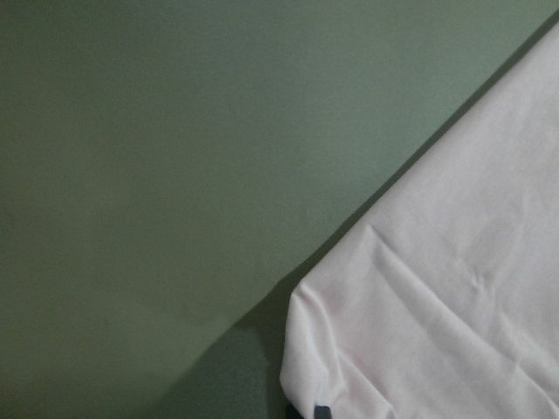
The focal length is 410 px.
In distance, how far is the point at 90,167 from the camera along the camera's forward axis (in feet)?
0.60

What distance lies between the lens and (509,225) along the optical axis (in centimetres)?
20.4

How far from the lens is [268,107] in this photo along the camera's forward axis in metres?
0.19

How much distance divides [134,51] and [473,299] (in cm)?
19.9

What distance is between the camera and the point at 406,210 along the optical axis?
19.6cm

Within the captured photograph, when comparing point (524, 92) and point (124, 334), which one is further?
point (524, 92)

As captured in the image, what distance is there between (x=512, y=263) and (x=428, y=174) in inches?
2.43

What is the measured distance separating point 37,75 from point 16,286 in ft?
0.31

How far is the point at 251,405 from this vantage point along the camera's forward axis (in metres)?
0.19

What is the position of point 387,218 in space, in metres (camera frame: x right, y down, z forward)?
(0.052, 0.003, 0.196)

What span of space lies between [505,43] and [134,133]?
189 mm

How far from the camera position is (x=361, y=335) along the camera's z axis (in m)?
0.19

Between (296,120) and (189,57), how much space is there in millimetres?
58

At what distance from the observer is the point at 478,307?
0.652ft

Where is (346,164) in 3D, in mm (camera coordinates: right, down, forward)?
(32, -23, 196)

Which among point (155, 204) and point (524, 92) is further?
point (524, 92)

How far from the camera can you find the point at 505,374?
199mm

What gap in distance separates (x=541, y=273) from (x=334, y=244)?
0.11 m

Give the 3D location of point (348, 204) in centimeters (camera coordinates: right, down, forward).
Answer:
(3.3, -0.4, 19.6)

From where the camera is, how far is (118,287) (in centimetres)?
18.3
